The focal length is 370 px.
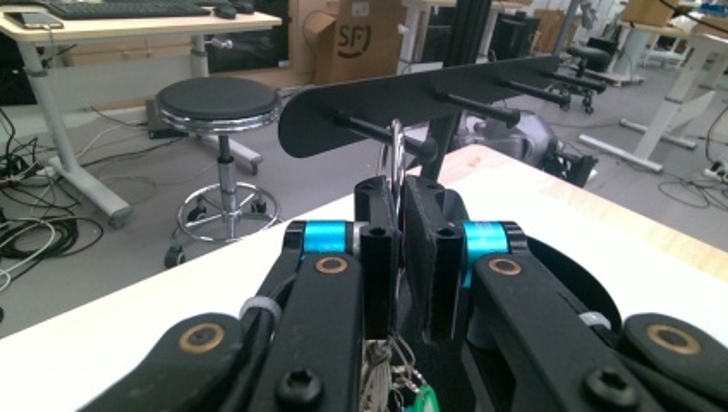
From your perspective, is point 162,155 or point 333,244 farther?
point 162,155

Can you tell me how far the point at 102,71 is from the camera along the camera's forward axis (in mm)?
1357

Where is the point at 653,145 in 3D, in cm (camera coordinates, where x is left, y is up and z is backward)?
(-169.5, 35.7, -216.8)

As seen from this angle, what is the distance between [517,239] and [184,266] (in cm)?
32.4

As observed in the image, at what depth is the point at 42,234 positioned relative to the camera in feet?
3.911

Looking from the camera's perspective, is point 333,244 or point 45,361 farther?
point 45,361

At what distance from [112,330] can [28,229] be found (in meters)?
1.300

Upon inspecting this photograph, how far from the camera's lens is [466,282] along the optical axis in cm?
8.1

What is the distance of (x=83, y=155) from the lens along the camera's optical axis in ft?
5.310

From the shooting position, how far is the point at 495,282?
6.7cm

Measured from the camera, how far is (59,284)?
3.438 feet

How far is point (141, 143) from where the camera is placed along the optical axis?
1761 mm

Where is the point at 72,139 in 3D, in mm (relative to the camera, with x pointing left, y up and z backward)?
(1335, 303, -1693)

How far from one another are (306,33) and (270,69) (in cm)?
33.9

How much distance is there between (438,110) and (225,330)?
15.4cm

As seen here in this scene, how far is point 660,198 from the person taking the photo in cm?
190.1

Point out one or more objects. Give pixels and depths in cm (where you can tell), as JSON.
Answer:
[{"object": "rack peg", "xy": [378, 133], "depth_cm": 12.2}, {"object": "key ring", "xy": [395, 158]}]

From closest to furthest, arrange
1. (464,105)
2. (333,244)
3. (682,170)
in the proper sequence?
(333,244) < (464,105) < (682,170)
